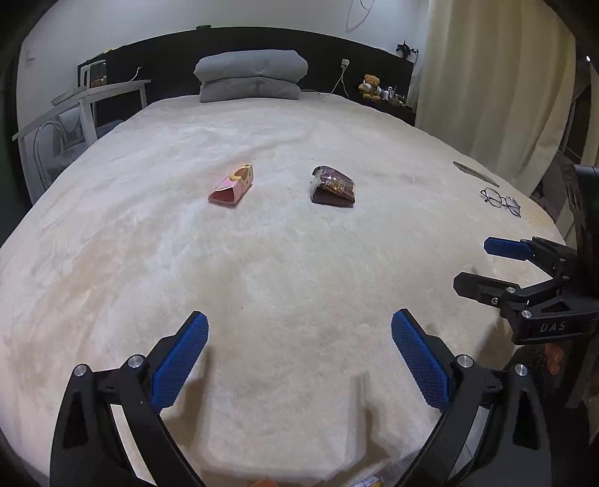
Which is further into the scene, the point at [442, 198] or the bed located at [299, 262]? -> point at [442, 198]
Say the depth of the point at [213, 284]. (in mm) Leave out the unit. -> 164
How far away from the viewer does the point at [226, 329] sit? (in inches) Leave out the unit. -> 5.6
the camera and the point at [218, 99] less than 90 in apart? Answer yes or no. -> yes
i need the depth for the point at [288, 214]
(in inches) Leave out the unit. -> 9.8
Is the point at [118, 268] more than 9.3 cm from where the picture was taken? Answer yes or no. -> yes
